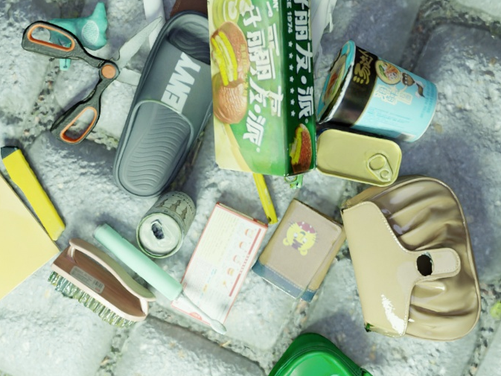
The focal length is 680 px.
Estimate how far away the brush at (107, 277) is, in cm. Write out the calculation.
Opposite edges: (57, 256), (146, 316)
Physical size across the line of sight ~ 14.7 cm
Apparent size = sqrt((146 - 57)**2 + (316 - 256)**2) = 107 px
Depth = focal length * physical size / apparent size = 680 * 14.7 / 107 = 93.4 cm
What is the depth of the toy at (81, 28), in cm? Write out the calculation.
Opposite edges: (48, 22), (103, 2)
Physical size across the line of sight ~ 8.0 cm
Apparent size = sqrt((103 - 48)**2 + (22 - 2)**2) = 59 px
Depth = focal length * physical size / apparent size = 680 * 8.0 / 59 = 92.2 cm
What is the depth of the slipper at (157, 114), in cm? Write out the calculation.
Opposite edges: (200, 13), (140, 196)
Physical size across the line of sight ~ 24.7 cm
Apparent size = sqrt((200 - 140)**2 + (196 - 13)**2) = 193 px
Depth = focal length * physical size / apparent size = 680 * 24.7 / 193 = 87.0 cm
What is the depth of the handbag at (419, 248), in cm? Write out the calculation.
Opposite edges: (407, 176), (443, 341)
Physical size across the line of sight ~ 21.1 cm
Apparent size = sqrt((443 - 407)**2 + (341 - 176)**2) = 169 px
Depth = focal length * physical size / apparent size = 680 * 21.1 / 169 = 84.9 cm
